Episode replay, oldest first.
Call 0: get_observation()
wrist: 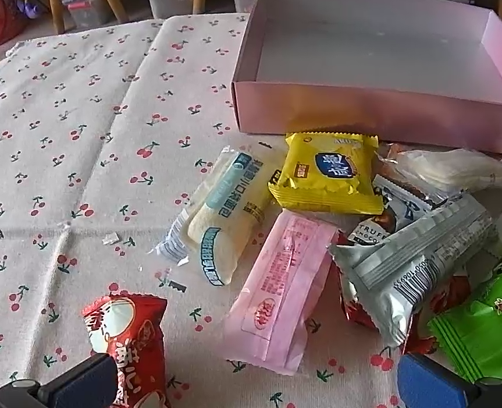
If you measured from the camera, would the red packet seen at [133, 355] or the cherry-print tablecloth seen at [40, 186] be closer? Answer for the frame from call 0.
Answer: the red packet
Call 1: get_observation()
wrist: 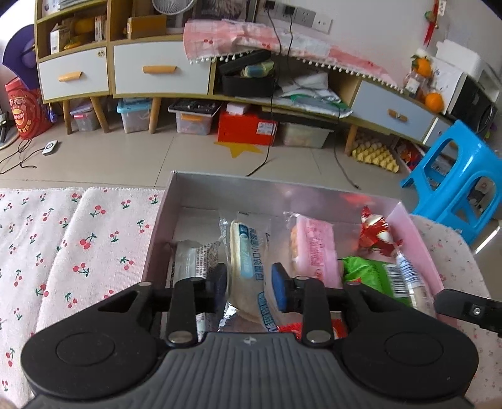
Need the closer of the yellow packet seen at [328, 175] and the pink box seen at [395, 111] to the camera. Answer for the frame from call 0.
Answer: the yellow packet
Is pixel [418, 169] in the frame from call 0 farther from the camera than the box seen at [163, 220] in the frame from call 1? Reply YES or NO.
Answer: YES
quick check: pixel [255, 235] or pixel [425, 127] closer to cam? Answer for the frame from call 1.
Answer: pixel [255, 235]
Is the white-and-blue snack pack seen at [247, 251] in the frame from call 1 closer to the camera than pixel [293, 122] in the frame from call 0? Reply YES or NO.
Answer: YES
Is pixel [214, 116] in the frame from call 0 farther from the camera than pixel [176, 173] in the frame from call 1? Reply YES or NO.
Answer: YES
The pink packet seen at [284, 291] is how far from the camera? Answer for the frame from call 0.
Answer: ~210mm
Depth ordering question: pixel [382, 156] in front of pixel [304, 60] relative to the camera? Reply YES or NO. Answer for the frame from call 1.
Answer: NO
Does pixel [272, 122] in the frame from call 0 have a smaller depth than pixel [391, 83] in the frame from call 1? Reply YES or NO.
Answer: YES
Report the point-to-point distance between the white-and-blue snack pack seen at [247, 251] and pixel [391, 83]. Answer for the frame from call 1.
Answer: ~944mm
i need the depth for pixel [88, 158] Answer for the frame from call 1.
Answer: ~733mm
